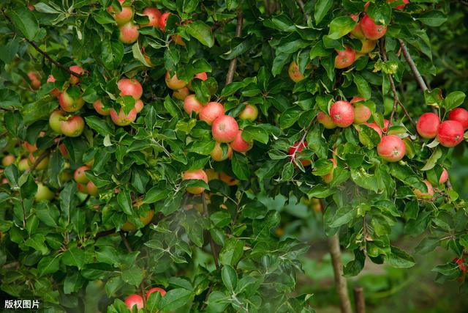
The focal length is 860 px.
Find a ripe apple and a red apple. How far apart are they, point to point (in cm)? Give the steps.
Ripe apple: at (142, 220), depth ≈ 197.1 cm
Red apple: at (391, 148), depth ≈ 178.7 cm
Gap across the image ≈ 55.9 cm
Depth gap = 197.1 - 178.7 = 18.4 cm
Distance = √(gap across the image² + depth gap²) = √(55.9² + 18.4²) = 58.9 cm
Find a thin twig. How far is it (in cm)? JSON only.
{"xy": [210, 237], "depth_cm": 198.5}
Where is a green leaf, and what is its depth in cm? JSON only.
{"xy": [201, 33], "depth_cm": 186.3}
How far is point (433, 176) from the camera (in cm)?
185.5
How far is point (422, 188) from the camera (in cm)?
180.7
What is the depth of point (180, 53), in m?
1.898
